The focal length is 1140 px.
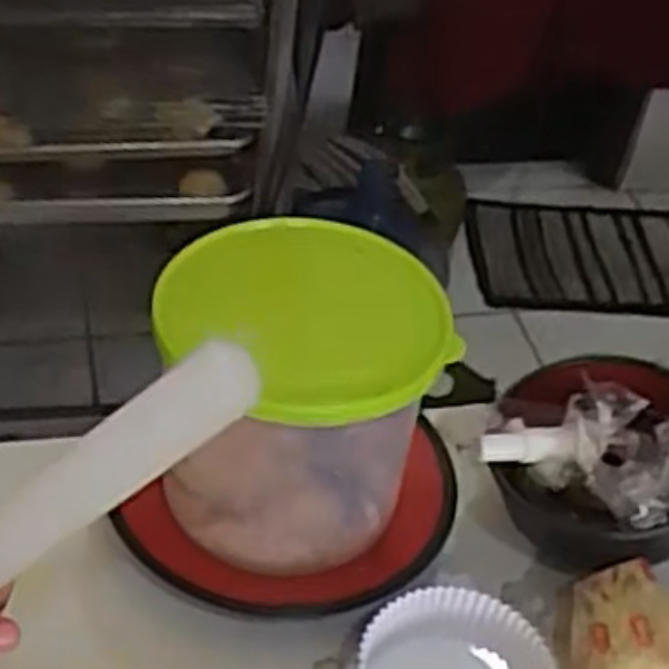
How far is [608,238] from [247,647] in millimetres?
2056

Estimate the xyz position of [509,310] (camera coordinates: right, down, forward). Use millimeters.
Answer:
(343, -46, 2272)

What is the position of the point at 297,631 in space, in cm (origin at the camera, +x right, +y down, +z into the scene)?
(-2.1, 16.8, 63.8)

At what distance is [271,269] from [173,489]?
0.451ft

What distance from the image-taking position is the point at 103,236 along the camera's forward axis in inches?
82.06

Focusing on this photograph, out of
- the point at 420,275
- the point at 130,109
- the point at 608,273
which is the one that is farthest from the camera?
the point at 608,273

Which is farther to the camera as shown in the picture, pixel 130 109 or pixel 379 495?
pixel 130 109

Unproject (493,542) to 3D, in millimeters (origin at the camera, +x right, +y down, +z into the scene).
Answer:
(98, 129, 707)

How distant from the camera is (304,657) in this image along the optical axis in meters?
0.64

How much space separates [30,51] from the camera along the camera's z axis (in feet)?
4.24

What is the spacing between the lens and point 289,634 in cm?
63.9

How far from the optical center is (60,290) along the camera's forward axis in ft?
7.01

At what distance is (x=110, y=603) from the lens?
665 millimetres

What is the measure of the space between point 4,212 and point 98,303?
71.6cm

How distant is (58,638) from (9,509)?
29.4cm

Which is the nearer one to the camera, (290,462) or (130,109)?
(290,462)

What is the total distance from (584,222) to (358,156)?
80.3 cm

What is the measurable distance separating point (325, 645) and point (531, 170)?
2.13m

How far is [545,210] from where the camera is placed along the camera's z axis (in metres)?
2.53

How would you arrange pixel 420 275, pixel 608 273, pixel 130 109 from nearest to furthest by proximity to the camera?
pixel 420 275 → pixel 130 109 → pixel 608 273

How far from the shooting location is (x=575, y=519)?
68.1 cm

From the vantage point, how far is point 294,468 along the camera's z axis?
66.8cm

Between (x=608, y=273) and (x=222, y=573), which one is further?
(x=608, y=273)
